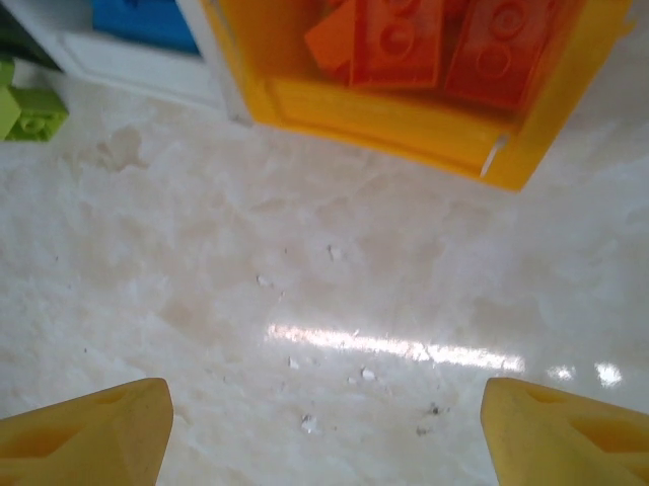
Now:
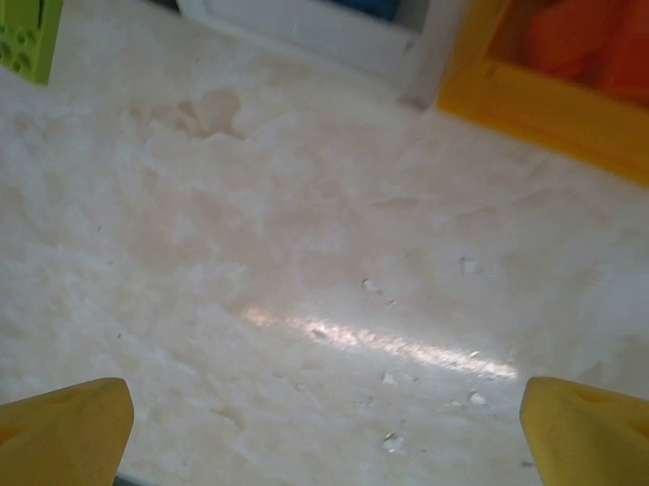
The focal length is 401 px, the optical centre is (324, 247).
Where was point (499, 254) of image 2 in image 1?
[357, 239]
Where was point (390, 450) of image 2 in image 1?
[309, 430]
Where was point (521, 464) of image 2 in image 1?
[416, 432]
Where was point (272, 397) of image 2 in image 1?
[207, 391]
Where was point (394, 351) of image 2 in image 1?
[293, 338]
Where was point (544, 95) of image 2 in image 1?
[314, 98]
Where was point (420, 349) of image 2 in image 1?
[313, 333]
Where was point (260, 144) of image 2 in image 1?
[160, 170]
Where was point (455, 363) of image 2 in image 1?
[344, 343]
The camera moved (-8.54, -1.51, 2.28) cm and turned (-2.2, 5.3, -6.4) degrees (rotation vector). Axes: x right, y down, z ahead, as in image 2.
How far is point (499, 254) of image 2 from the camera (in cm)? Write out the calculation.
Match in image 1: (357, 239)
Lens distortion: small
Corrected for the turn = (357, 239) rotated by (2.2, -5.3, 6.4) degrees = (321, 225)
Disparity in x = 321 - 499 = -178 px
Pixels from centre = 321 - 324 = -3 px
Depth = (focal length * move right - pixels from centre * move ahead) / disparity = (401 * (-8.54) - (-3) * 2.28) / (-178) = (-3424.54 - (-6.84)) / (-178) = -3417.7 / (-178) = 19.2 cm
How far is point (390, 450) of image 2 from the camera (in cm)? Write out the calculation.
Match in image 1: (309, 430)
Lens distortion: small
Corrected for the turn = (309, 430) rotated by (2.2, -5.3, 6.4) degrees = (253, 409)
Disparity in x = 253 - 390 = -137 px
Pixels from centre = 253 - 324 = -71 px
Depth = (focal length * move right - pixels from centre * move ahead) / disparity = (401 * (-8.54) - (-71) * 2.28) / (-137) = (-3424.54 - (-161.88)) / (-137) = -3262.66 / (-137) = 23.8 cm
